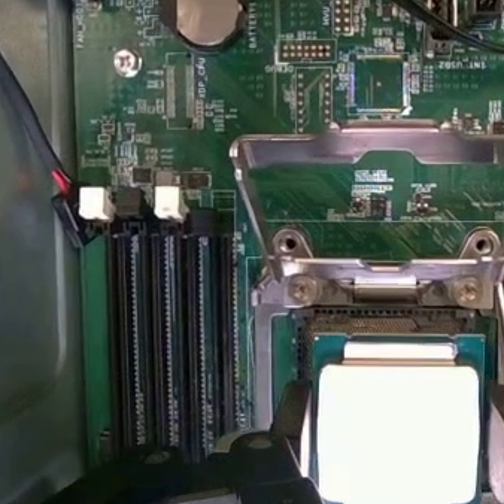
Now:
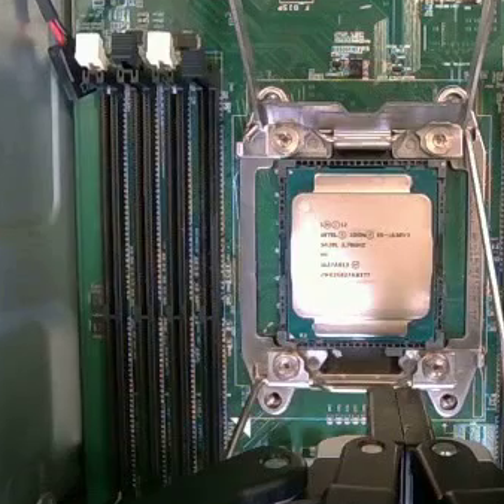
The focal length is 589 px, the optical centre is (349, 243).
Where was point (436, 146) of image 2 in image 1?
[464, 297]
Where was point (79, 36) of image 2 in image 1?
[84, 187]
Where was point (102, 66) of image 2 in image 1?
[107, 218]
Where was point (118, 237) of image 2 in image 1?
[128, 385]
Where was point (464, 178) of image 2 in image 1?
[494, 324]
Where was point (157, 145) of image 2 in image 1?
[167, 290]
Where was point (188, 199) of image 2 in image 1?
[201, 345]
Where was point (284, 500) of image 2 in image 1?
on the gripper
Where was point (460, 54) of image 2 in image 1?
[490, 194]
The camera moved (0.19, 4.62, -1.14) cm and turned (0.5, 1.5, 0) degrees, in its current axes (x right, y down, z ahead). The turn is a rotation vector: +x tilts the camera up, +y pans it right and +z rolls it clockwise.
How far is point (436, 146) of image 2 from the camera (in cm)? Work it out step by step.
In image 1: (464, 297)
Lens distortion: small
Without the rotation = (464, 297) rotated by (-0.5, -1.5, 0) degrees = (448, 302)
Disparity in y = 302 - 146 = 156 px
Pixels from centre = 302 - 243 = 59 px
Depth = (focal length · move down - pixels from centre · move ahead) / disparity = (589 · 4.62 - 59 · (-1.14)) / 156 = (2721.18 - (-67.26)) / 156 = 2788.44 / 156 = 17.9 cm
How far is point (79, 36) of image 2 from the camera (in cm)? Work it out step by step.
In image 1: (84, 187)
Lens distortion: small
Without the rotation = (84, 187) rotated by (-0.5, -1.5, 0) degrees = (65, 192)
Disparity in y = 192 - 36 = 156 px
Pixels from centre = 192 - 243 = -51 px
Depth = (focal length · move down - pixels from centre · move ahead) / disparity = (589 · 4.62 - (-51) · (-1.14)) / 156 = (2721.18 - 58.14) / 156 = 2663.04 / 156 = 17.1 cm
